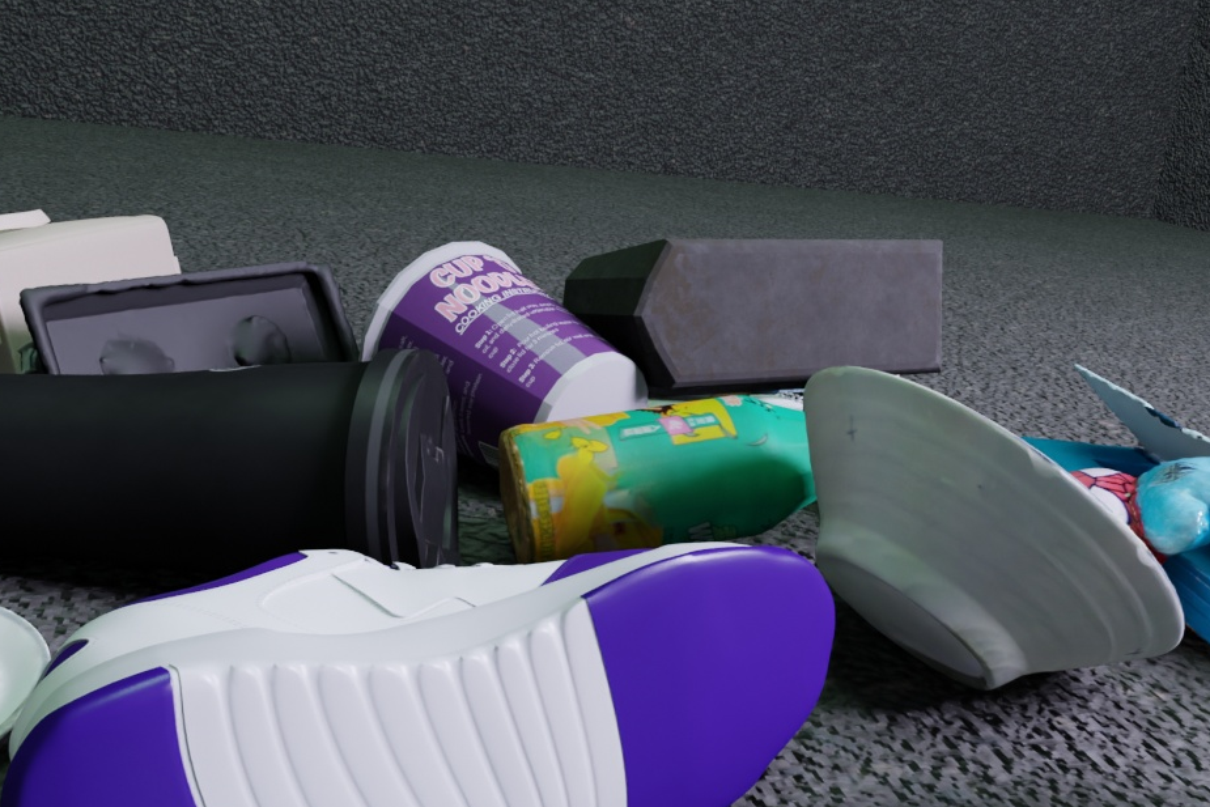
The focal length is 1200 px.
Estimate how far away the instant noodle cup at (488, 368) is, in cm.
66.8
